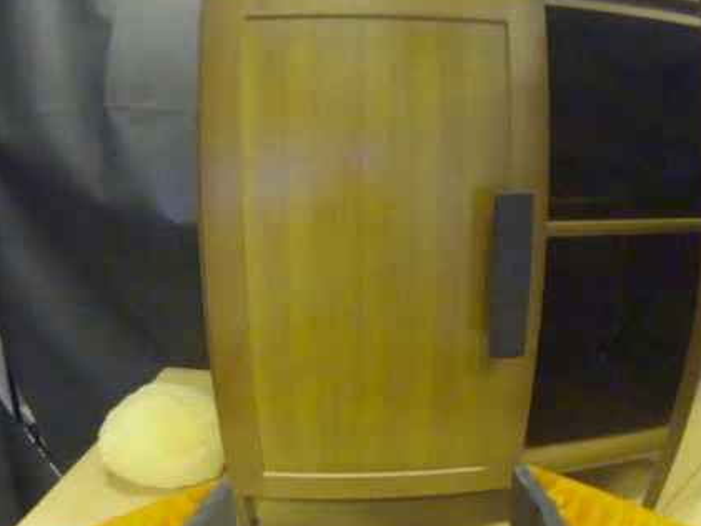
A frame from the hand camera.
estimated depth of pixel (65, 119) (cm) = 99.1
depth at pixel (160, 516) (cm) = 12.9
camera depth of pixel (34, 97) (cm) = 97.2
camera-to-pixel (39, 10) distance (cm) = 91.4
pixel (74, 122) depth estimate (cm) = 99.4
